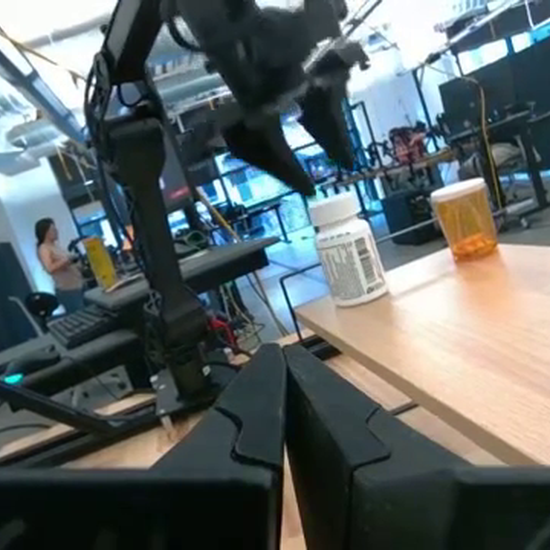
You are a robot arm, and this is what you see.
The white bottle measures 4.9 centimeters across.
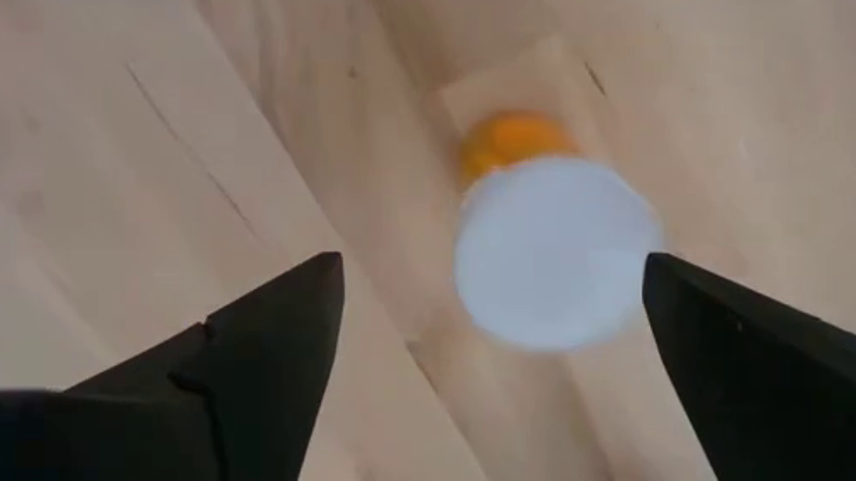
The orange white-capped bottle measures 4.3 centimeters across.
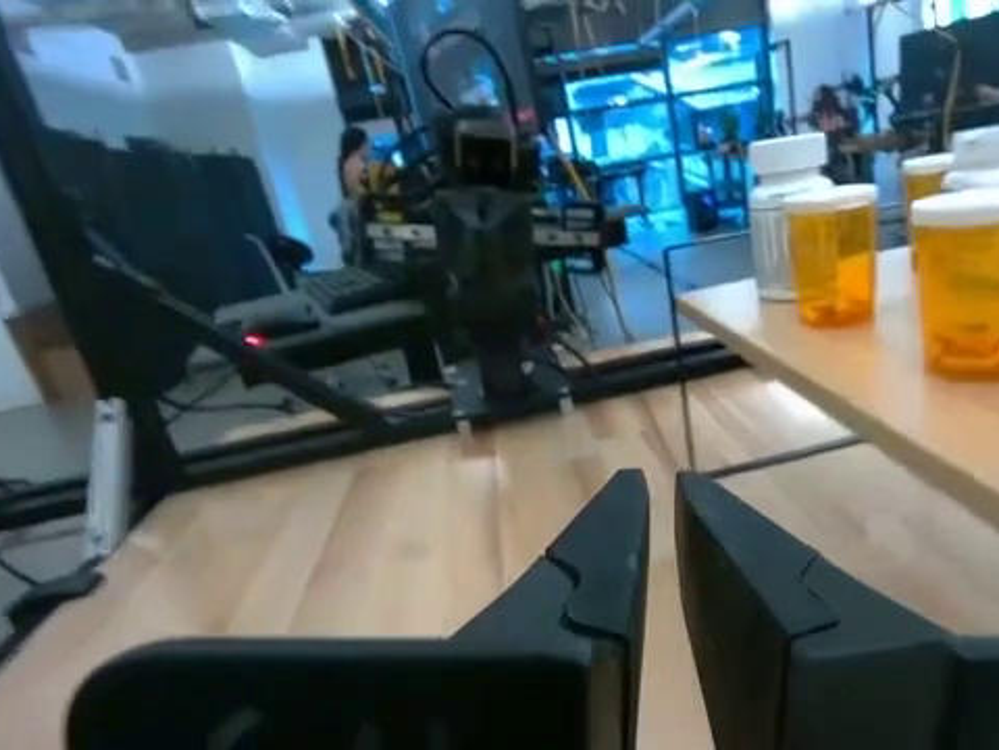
The near-edge orange bottle near x=831, y=215 measures 4.0 centimeters across.
